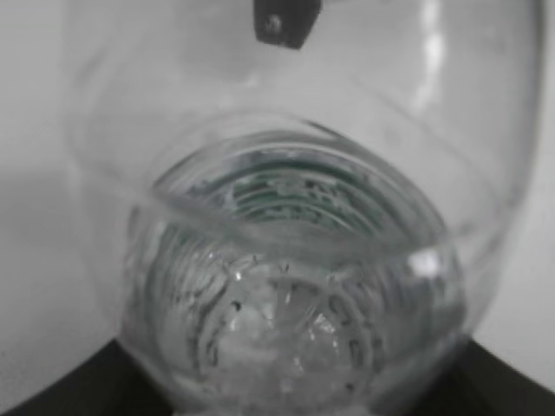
Query: Depth estimate for the surface at x=75, y=343, please.
1. 0.158 m
2. 0.075 m
Result: 1
Query: Depth estimate for the surface at x=34, y=107, please.
1. 0.419 m
2. 0.234 m
Result: 2
Query: Depth estimate for the surface at x=23, y=39, please.
1. 0.271 m
2. 0.136 m
3. 0.034 m
4. 0.068 m
Result: 1
Query: Depth estimate for the surface at x=59, y=120, please.
1. 0.323 m
2. 0.162 m
3. 0.229 m
Result: 3
Query: Depth estimate for the surface at x=548, y=178, please.
1. 0.199 m
2. 0.027 m
3. 0.102 m
4. 0.052 m
Result: 1
